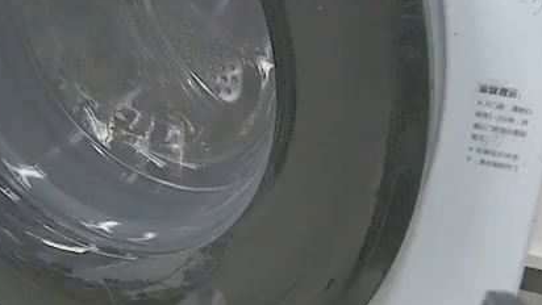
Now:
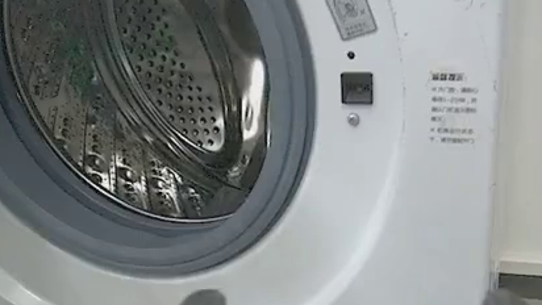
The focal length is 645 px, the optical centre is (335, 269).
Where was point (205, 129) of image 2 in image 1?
[224, 76]
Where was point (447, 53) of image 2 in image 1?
[502, 63]
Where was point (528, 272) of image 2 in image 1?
out of view
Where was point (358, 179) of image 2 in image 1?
hidden
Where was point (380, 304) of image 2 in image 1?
out of view
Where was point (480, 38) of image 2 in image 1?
out of view
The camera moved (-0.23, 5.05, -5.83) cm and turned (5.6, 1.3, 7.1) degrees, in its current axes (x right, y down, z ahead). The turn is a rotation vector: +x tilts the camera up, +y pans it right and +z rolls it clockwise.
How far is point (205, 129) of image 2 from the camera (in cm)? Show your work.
Match in image 1: (224, 76)
Lens distortion: small
With the camera's turn undone = (224, 76) rotated by (-5.6, -1.3, -7.1) degrees = (193, 158)
Parallax in y = 158 - 129 = 29 px
Pixels from centre = 158 - 269 = -111 px
Depth = (focal length * move down - pixels from centre * move ahead) / parallax = (645 * 5.05 - (-111) * (-5.83)) / 29 = (3257.25 - 647.13) / 29 = 2610.12 / 29 = 90.0 cm
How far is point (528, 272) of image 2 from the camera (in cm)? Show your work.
Match in image 1: out of view, so can't triangulate
Depth by eye ≈ 104.1 cm
